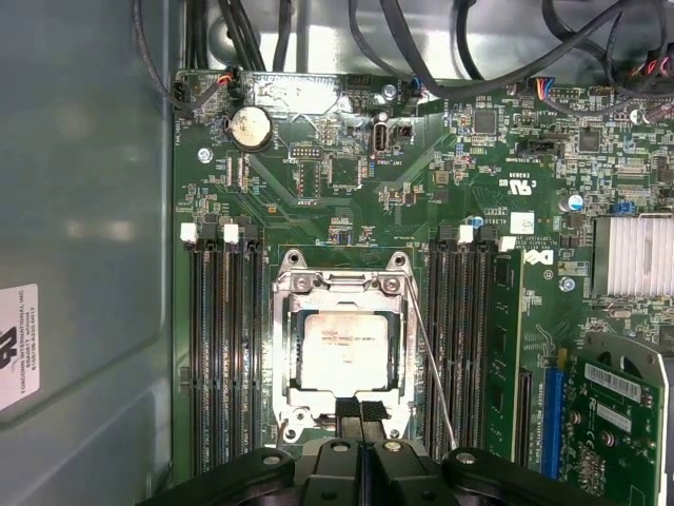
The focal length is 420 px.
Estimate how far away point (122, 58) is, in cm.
16.6
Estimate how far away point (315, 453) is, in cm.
11.5
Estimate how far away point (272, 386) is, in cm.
22.5
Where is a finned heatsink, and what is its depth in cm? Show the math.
Location: (633, 247)
Edges: (633, 217), (633, 295)
Size in pixels = 295 − 217 = 78 px
True size ≈ 4.2 cm
Distance = focal length × true size ÷ size in pixels = 420 × 4.2 ÷ 78 = 22.6 cm
